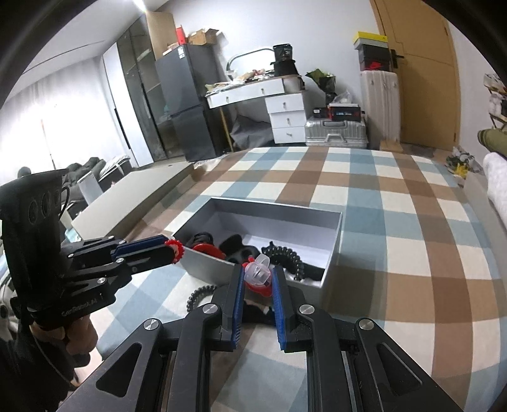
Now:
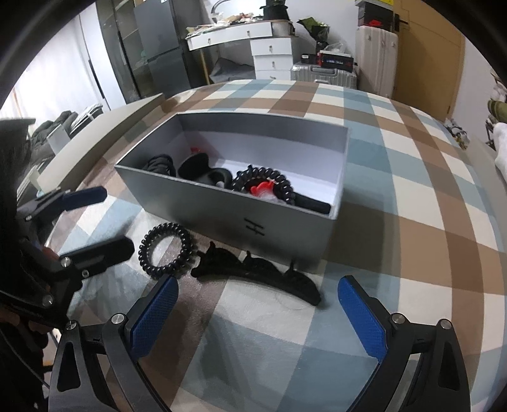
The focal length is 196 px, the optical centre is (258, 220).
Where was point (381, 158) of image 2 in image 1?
[378, 222]
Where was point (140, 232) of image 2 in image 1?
[187, 291]
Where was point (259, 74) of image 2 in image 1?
[276, 131]
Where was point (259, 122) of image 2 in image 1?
[276, 210]
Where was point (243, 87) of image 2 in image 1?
[262, 156]
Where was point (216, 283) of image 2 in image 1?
[246, 329]
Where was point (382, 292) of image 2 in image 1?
hidden
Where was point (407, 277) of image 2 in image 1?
[391, 320]
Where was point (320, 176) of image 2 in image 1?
[324, 247]
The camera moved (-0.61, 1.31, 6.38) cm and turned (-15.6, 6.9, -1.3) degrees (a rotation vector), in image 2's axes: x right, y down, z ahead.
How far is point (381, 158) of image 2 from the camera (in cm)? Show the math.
In image 1: (378, 222)
Lens distortion: too large to triangulate
Depth ≈ 20.2 cm
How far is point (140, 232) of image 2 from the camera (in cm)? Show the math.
In image 1: (187, 291)
Lens distortion: too large to triangulate
Depth ≈ 16.9 cm
